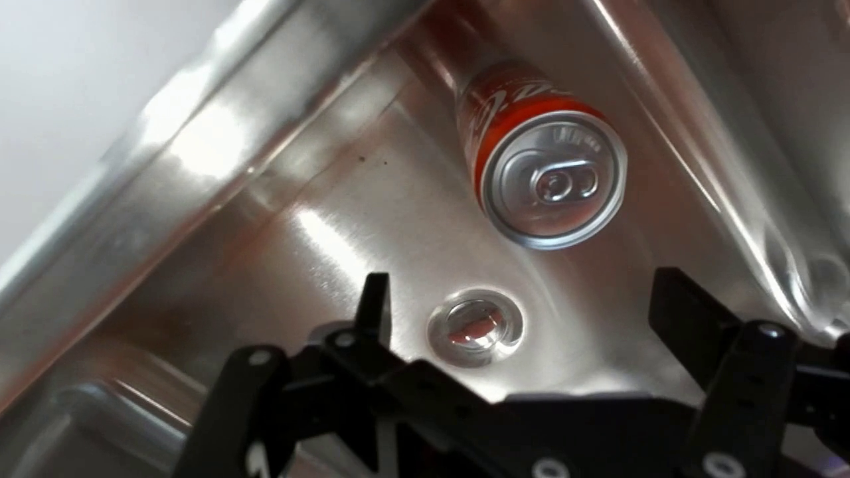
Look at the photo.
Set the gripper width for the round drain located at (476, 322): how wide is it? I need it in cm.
Something like 6.5 cm.

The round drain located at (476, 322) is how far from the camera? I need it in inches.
Depth: 13.1 in.

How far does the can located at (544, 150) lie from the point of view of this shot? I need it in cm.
Approximately 17.2 cm.

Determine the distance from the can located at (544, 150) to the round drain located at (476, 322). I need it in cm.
They're about 18.5 cm apart.

